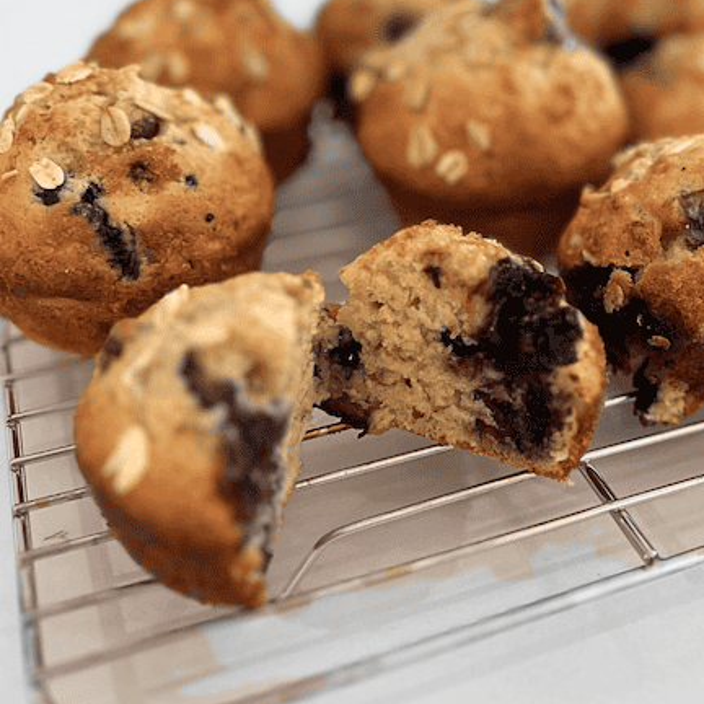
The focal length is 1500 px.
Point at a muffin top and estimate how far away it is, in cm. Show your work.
Position in the image: (489, 101)
Opposite edges: (359, 108), (620, 98)
Span in the image = √((620 - 359)² + (108 - 98)²) = 261 px
Physical span ≈ 6.8 cm
Distance from the camera = focal length · physical span / span in the image = 1500 · 6.8 / 261 = 39.1 cm
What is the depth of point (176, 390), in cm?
30.2
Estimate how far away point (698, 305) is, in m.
0.343
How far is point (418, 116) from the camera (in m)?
0.393
